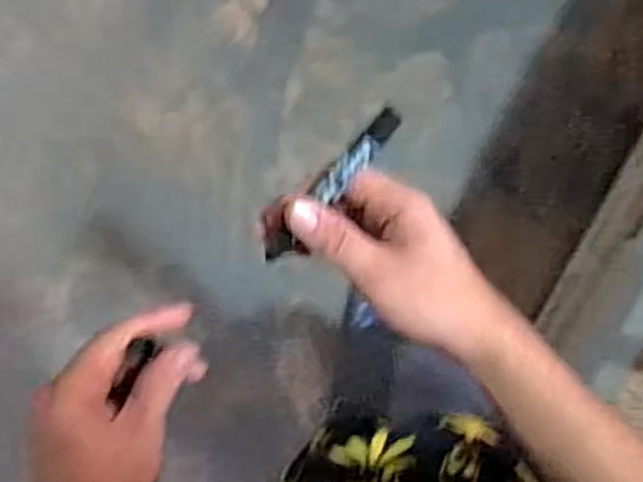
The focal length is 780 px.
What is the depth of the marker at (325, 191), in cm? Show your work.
Opposite edges: (402, 119), (266, 260)
Real span across the view: about 11.1 cm
Apparent span = sqrt((402 - 266)^2 + (260 - 119)^2) = 196 px
Depth = focal length * real span / apparent span = 780 * 11.1 / 196 = 44.2 cm
